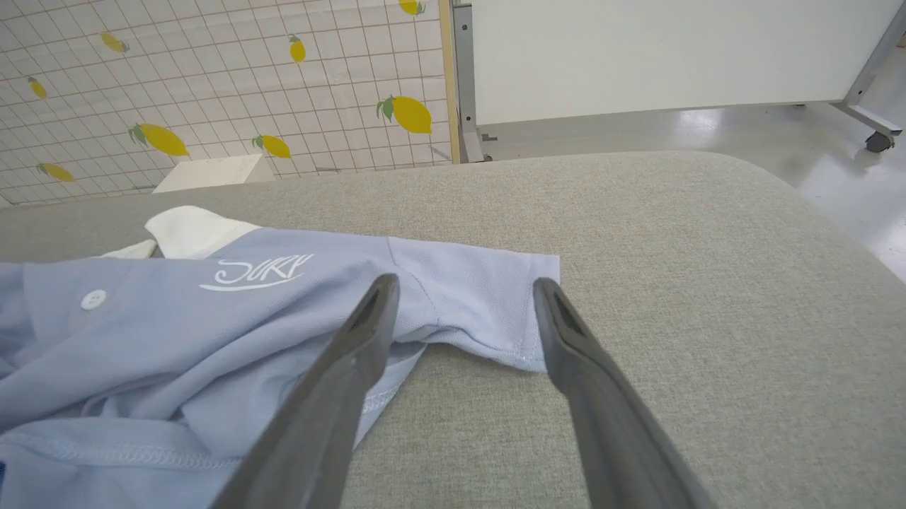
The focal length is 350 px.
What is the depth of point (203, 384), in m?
0.155
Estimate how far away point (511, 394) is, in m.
0.171
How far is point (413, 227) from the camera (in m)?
0.280
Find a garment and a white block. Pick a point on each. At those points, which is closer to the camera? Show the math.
Garment: at (161, 347), depth: about 15.6 cm
White block: at (243, 168), depth: about 80.5 cm
Compare the depths: 15.6 < 80.5
Answer: garment
